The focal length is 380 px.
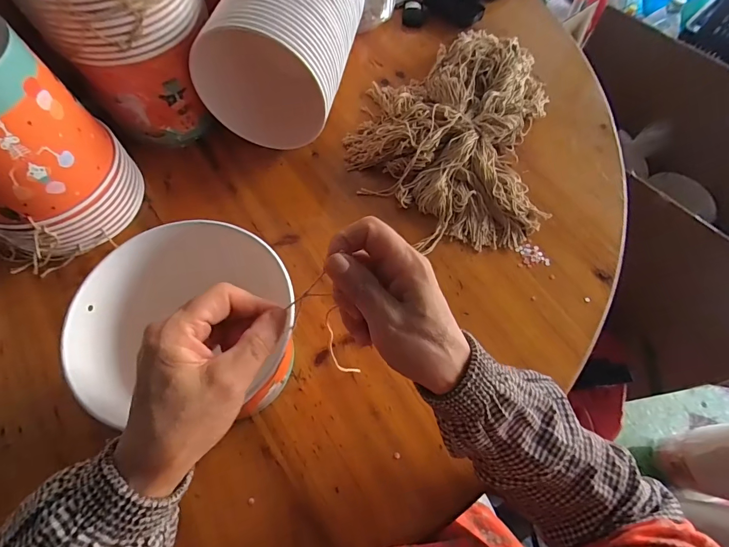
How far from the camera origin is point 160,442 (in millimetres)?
189

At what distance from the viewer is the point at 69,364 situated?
0.260 metres

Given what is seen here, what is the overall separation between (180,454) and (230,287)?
92 mm

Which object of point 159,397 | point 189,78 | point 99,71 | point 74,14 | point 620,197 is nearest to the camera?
point 159,397

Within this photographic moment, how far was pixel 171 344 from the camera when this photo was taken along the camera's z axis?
0.201 m

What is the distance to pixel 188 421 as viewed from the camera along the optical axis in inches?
7.62

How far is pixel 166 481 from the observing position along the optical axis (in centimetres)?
19.3

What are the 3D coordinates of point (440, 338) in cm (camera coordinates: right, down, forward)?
(4.5, 3.8, 22.3)

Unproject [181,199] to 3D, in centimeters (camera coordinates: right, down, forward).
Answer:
(-23.6, -9.6, 48.6)

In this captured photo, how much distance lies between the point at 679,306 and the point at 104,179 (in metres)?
1.030

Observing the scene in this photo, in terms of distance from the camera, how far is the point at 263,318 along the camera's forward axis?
23.1cm

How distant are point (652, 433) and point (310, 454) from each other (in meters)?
1.169

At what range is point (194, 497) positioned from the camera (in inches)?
13.50

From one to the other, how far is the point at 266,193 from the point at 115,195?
0.565 ft

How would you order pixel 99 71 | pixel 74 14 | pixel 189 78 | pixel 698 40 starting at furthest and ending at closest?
pixel 698 40 → pixel 189 78 → pixel 99 71 → pixel 74 14

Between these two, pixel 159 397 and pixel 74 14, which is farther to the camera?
pixel 74 14

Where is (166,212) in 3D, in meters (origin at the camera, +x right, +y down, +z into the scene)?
(-0.250, -0.077, 0.474)

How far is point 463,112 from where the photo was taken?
51.5 cm

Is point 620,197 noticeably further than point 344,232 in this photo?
Yes

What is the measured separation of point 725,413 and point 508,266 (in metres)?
1.266

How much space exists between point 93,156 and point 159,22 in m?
0.153

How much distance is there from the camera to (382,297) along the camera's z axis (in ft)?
0.738
